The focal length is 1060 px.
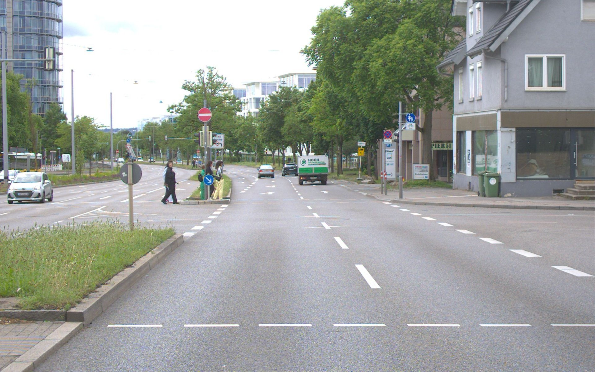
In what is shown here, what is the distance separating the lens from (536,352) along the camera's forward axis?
882cm

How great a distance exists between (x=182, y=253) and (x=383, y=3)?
45010 mm

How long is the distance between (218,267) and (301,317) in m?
5.02

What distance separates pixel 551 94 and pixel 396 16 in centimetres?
1824

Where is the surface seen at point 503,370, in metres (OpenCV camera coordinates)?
(1.59, 1.43, 8.14)

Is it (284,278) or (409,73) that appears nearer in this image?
(284,278)

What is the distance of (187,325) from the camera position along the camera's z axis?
32.9 ft

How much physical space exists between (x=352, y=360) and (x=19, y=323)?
10.7 ft

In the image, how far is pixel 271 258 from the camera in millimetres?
17037

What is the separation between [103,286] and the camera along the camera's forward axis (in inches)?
449

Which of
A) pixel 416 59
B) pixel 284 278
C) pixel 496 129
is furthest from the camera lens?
pixel 416 59

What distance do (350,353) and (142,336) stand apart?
1953 mm

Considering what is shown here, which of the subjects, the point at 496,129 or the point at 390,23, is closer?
the point at 496,129

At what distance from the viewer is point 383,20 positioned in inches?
2380

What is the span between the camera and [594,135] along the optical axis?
4621 cm

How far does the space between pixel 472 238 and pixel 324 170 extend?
54447 mm

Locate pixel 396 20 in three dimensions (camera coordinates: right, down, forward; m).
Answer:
(5.75, -9.13, 60.24)

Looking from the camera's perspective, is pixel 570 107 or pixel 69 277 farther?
pixel 570 107

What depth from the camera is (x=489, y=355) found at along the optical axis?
28.6 ft

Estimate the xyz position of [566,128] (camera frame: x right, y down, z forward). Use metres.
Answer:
(11.15, -2.20, 43.77)

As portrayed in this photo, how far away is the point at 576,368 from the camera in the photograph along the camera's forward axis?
26.8ft

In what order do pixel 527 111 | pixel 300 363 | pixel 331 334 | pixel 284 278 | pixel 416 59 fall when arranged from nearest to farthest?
pixel 300 363
pixel 331 334
pixel 284 278
pixel 527 111
pixel 416 59

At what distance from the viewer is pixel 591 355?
28.6 feet
